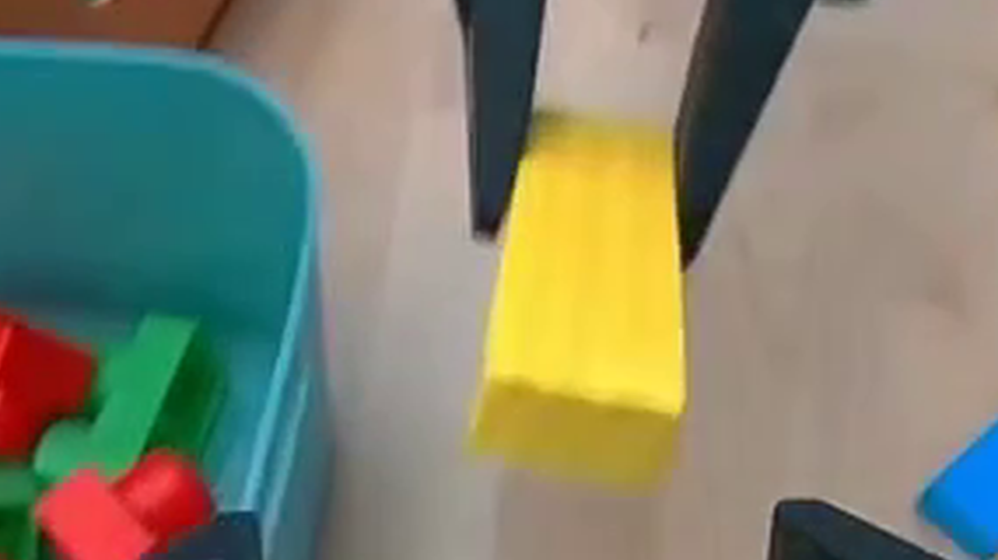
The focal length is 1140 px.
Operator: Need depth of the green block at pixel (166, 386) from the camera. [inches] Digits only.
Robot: 13.3
